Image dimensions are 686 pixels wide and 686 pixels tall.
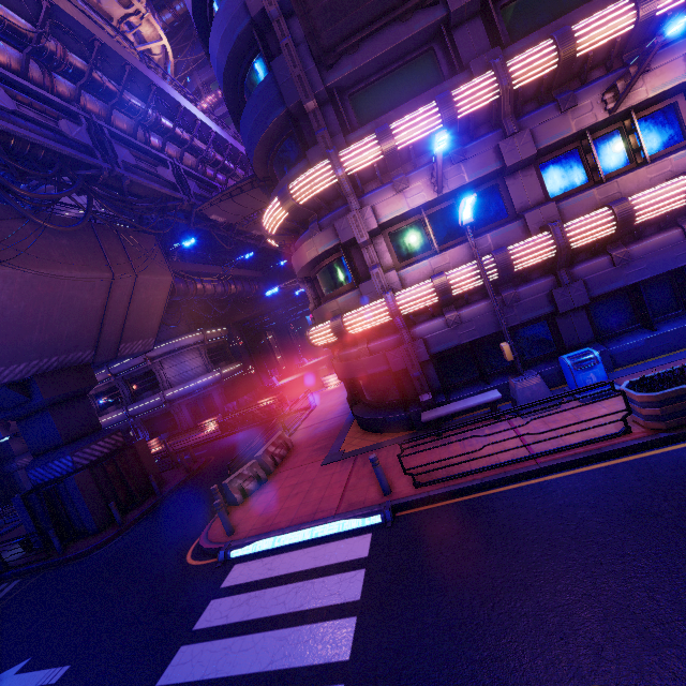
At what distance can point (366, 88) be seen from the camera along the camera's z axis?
11492 millimetres

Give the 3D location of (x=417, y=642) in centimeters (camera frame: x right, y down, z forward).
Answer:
(109, 437, 500)

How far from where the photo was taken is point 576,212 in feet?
33.4

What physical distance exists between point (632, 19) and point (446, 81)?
4.52 m

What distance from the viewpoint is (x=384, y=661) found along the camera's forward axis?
4.92 m

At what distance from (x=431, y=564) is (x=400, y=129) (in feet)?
36.0

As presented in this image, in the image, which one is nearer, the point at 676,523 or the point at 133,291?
the point at 676,523

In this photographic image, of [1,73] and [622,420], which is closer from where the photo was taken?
[622,420]

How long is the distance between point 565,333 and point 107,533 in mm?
19219

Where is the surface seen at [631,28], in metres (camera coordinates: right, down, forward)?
(7.43, -8.09, 8.82)

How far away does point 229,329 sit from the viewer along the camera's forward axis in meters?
41.6

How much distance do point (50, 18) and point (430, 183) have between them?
1489cm

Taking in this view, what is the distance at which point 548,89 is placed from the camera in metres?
9.90

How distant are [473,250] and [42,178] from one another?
16.3m

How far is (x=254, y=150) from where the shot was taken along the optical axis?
512 inches

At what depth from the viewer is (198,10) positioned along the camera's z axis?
13.2m

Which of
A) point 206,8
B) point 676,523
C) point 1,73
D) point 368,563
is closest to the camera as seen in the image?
point 676,523

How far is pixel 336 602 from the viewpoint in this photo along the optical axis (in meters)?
6.30

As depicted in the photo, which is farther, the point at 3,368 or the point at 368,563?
the point at 3,368

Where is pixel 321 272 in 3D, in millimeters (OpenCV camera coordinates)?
(-882, -2819, 13773)

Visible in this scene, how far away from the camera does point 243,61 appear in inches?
491

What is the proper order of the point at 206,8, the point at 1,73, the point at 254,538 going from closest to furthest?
the point at 254,538, the point at 1,73, the point at 206,8

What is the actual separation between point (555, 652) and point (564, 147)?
40.3 feet
